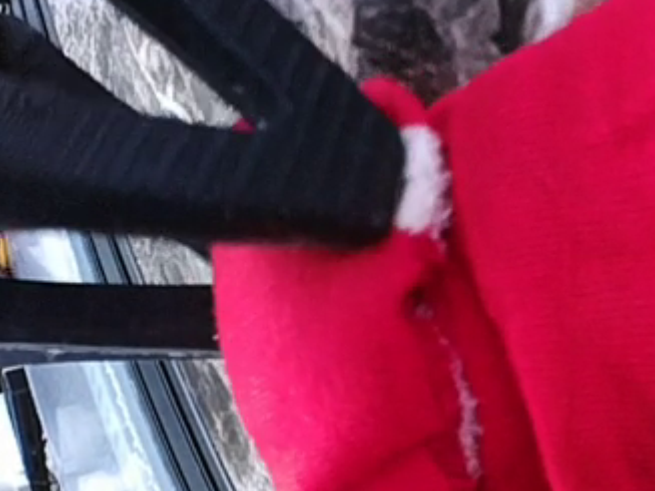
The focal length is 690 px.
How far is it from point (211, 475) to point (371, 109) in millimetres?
145

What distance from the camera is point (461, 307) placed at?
0.243ft

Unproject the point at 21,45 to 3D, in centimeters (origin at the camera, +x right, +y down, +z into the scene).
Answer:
(-5.1, -3.3, 10.3)

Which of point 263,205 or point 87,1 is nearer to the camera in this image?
point 263,205

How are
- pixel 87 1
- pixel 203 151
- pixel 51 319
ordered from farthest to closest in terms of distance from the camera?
pixel 87 1 → pixel 51 319 → pixel 203 151

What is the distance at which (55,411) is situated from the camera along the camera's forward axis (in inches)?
18.77

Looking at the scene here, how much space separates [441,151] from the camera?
0.241 feet

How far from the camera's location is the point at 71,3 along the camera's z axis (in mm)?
235

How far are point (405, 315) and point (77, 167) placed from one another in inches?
1.49

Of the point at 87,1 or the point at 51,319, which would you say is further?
the point at 87,1

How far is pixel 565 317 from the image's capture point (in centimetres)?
6.2

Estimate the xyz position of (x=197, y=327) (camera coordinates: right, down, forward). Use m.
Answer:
(-0.018, 0.011, 0.091)

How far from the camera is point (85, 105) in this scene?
5.7cm

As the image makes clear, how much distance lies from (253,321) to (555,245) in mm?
35

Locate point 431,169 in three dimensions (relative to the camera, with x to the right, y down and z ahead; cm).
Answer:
(1.1, -0.8, 7.3)

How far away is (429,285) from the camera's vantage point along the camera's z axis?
7.6 centimetres

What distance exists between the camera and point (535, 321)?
6.4cm

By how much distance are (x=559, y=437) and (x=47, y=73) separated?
92mm

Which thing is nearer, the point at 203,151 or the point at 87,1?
the point at 203,151

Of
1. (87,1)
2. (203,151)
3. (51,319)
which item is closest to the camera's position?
(203,151)

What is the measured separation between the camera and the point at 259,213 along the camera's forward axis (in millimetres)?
63

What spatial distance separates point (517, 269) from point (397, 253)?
0.047 feet

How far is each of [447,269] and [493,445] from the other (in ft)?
0.07
